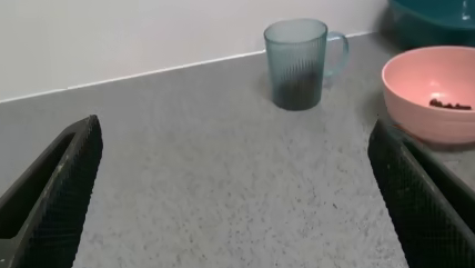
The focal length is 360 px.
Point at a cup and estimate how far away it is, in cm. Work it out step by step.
Location: (294, 85)
Edges: (303, 19), (314, 105)
Span in pixels = √((314 − 303)² + (105 − 19)²) = 87 px
Real span ≈ 12.4 cm
Distance = focal length × real span ÷ span in pixels = 360 × 12.4 ÷ 87 = 51.3 cm
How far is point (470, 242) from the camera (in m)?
0.07
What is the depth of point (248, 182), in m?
0.43
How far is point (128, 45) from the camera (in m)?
0.67
